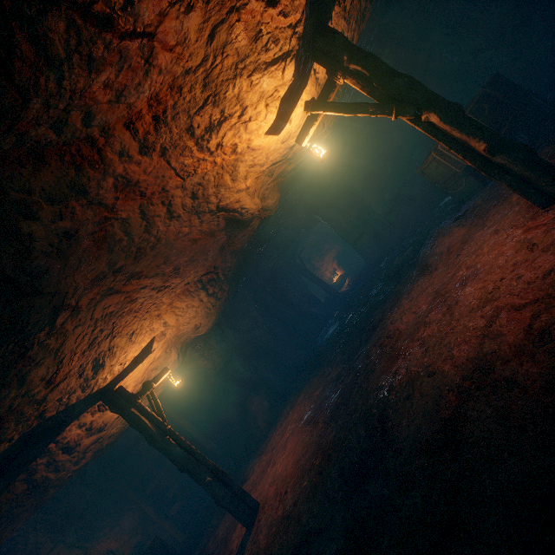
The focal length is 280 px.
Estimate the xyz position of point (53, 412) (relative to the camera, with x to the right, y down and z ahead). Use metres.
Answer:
(-4.56, 2.74, 5.65)

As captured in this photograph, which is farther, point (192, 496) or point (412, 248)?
point (192, 496)

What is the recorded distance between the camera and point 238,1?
3.03m

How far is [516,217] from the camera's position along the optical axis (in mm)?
4953

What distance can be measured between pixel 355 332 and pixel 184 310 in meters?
5.64

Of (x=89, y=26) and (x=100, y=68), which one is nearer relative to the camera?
(x=89, y=26)

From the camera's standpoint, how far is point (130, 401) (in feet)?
23.2

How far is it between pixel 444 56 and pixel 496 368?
1069 cm

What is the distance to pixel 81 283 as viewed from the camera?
460 cm

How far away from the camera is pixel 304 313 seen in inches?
656

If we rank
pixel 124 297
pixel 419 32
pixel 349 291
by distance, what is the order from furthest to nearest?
1. pixel 349 291
2. pixel 419 32
3. pixel 124 297

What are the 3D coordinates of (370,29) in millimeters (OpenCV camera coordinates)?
(2635, -7023, 7844)

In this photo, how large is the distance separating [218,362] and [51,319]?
30.8ft

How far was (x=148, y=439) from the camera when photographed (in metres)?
6.72

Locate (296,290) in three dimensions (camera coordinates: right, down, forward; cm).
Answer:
(124, 83, 1839)

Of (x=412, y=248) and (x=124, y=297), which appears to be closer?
(x=124, y=297)

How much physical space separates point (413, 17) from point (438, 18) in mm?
1076

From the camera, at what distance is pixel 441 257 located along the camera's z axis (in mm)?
6945

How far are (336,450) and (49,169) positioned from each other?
6088 millimetres

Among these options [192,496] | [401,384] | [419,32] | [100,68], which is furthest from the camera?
[192,496]

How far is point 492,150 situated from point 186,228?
5804 mm

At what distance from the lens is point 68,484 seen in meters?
11.1

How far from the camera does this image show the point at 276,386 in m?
13.2
